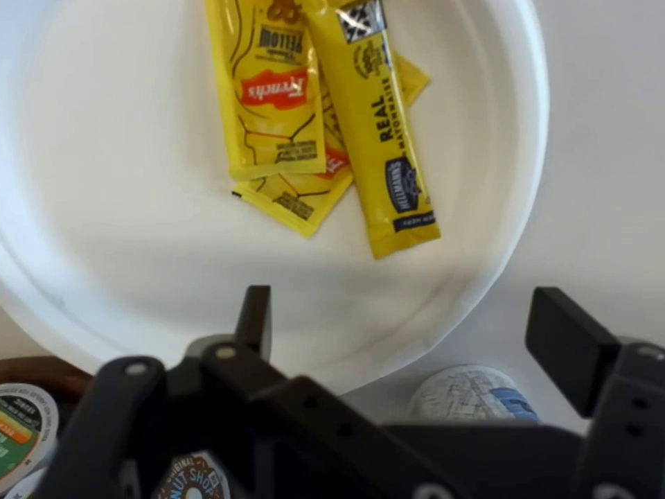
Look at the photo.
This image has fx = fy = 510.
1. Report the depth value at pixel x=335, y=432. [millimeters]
84 millimeters
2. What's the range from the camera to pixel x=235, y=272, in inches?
8.9 inches
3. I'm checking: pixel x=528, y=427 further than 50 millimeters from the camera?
yep
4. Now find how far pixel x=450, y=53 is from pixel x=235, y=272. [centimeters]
12.4 centimeters
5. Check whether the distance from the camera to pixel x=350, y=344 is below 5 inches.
nope
